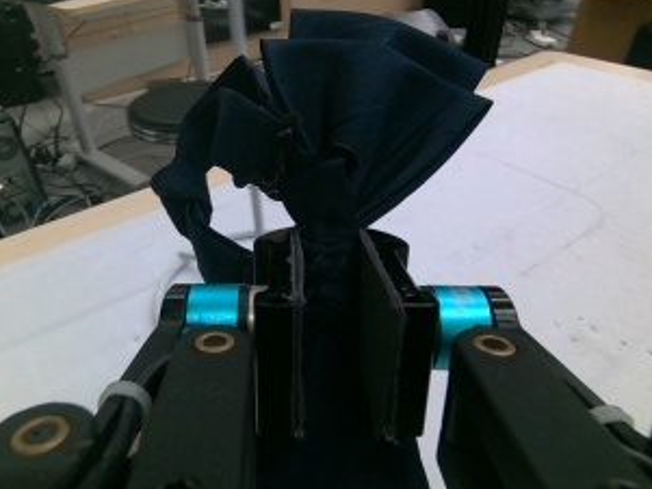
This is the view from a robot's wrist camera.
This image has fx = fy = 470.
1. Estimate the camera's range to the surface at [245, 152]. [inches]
3.6 inches.
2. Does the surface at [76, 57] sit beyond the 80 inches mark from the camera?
Nope.
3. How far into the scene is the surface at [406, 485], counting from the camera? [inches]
3.6 inches.
